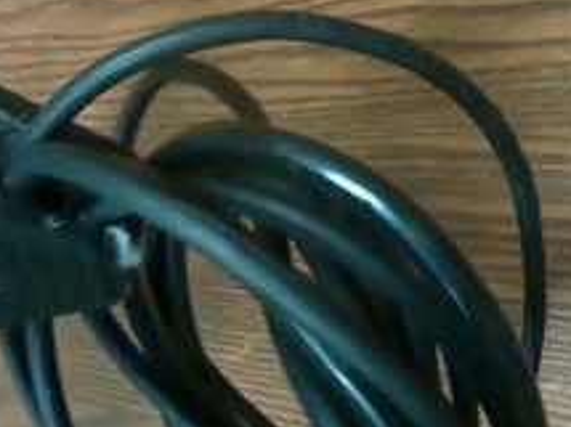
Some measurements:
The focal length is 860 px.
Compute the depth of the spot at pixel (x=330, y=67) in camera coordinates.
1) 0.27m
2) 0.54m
1)

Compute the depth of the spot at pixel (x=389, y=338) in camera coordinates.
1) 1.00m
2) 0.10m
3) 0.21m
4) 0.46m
2)

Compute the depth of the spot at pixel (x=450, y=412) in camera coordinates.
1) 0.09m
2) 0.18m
1)

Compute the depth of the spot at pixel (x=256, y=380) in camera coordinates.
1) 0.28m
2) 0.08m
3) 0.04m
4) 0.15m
1)

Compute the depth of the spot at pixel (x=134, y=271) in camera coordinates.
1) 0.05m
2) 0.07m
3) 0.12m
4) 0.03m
3)

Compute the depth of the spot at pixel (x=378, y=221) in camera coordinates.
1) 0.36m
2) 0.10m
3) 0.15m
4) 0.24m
2)

